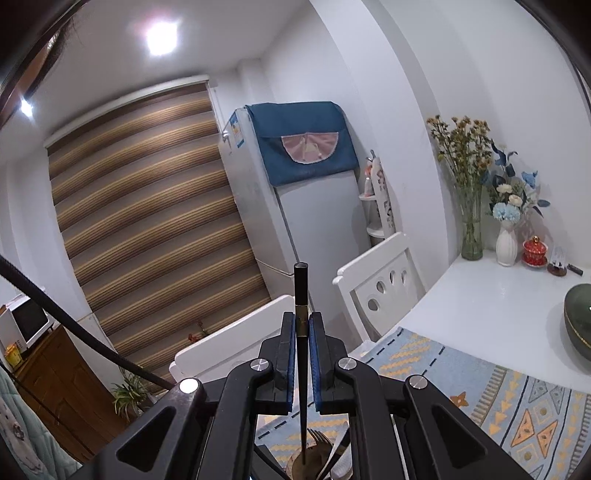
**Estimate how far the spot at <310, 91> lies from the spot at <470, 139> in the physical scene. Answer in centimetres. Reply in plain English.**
Roughly 104.2 centimetres.

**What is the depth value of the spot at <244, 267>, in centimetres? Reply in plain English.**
About 164.5 centimetres.

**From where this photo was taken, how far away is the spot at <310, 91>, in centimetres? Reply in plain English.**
Around 114.9 centimetres.

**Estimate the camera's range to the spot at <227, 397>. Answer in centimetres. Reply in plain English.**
It's about 6.1 centimetres away.

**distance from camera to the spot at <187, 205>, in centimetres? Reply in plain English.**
Estimated at 140.4 centimetres.

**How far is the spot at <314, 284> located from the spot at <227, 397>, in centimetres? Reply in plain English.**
109.7 centimetres

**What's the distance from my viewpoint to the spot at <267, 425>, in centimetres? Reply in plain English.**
The spot at <267, 425> sits about 37.5 centimetres away.

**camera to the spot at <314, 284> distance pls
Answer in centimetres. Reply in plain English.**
I'd say 115.0 centimetres.

